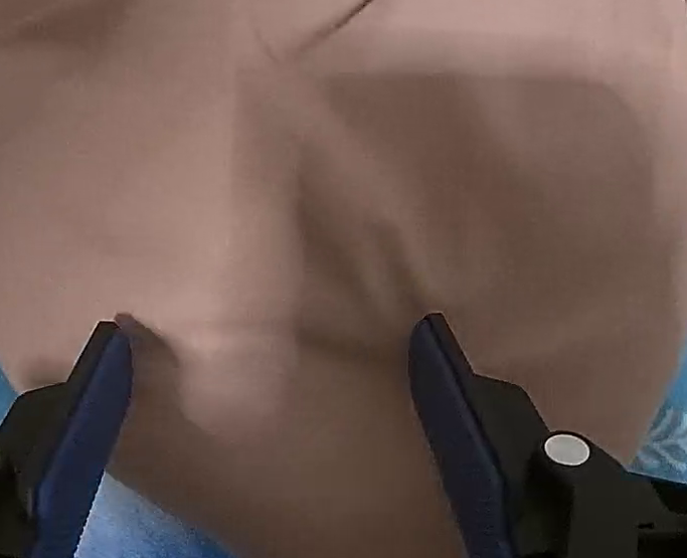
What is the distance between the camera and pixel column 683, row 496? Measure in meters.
0.075 m.
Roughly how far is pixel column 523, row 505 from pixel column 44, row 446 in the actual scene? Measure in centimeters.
6.4 cm.
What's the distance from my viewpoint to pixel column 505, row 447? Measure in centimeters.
8.2 cm.
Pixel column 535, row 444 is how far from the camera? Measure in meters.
0.083 m.
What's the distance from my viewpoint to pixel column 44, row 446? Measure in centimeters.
7.6 cm.
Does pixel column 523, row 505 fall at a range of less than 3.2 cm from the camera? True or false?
False.
